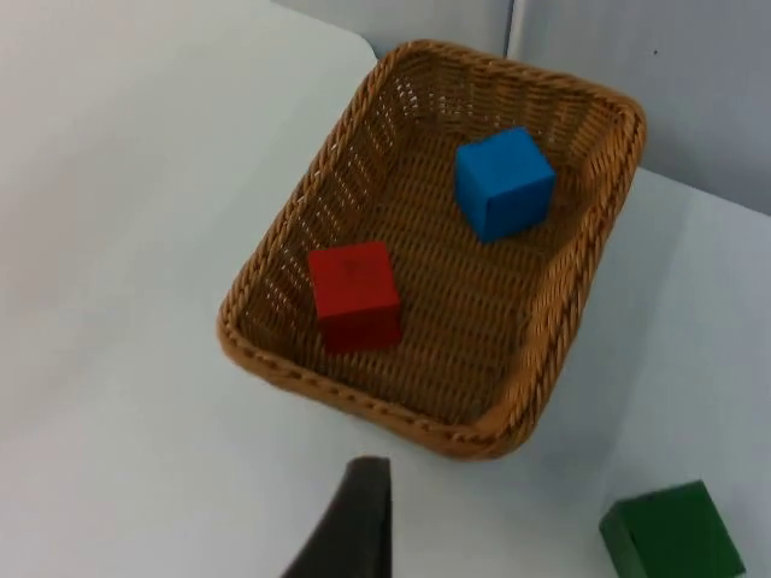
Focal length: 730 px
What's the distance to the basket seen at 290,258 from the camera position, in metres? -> 0.470 metres
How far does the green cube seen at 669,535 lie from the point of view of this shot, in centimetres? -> 37.3 centimetres
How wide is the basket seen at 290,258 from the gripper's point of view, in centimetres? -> 19.7 centimetres
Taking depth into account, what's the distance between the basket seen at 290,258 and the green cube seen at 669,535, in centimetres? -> 26.9 centimetres
